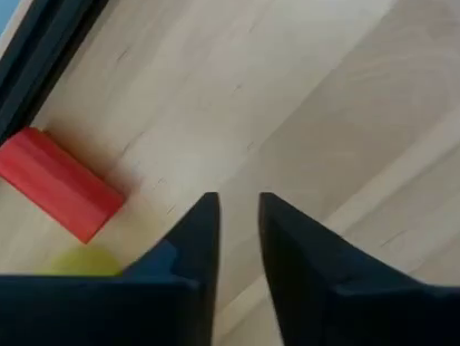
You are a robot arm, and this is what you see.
Question: how wide the red cylinder block at column 56, row 185 is?
Answer: Around 0.031 m

Question: Need the red cylinder block at column 56, row 185's length.
Answer: Around 0.063 m

Question: Estimate the distance from the camera to the red cylinder block at column 56, row 185.
Answer: Around 0.175 m

